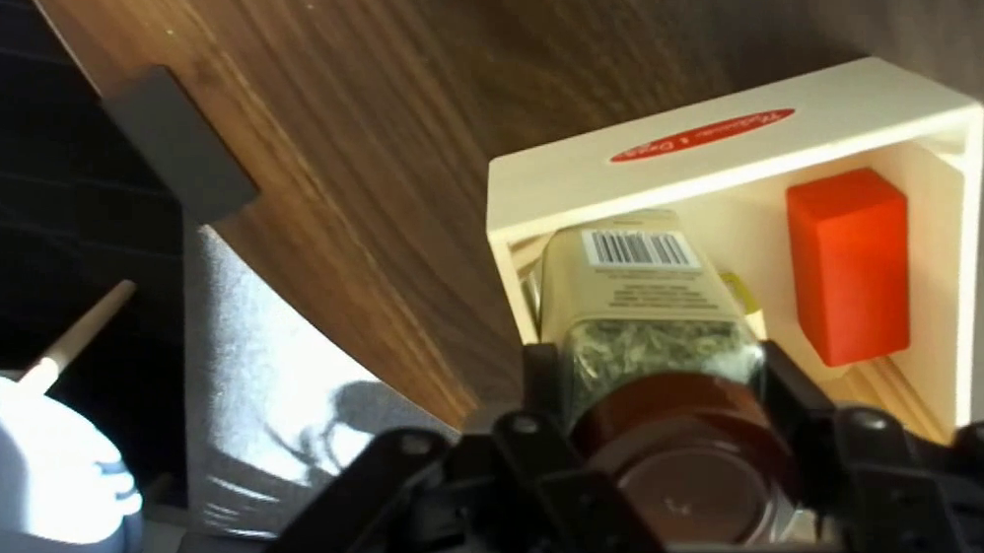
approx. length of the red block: 2.5 inches
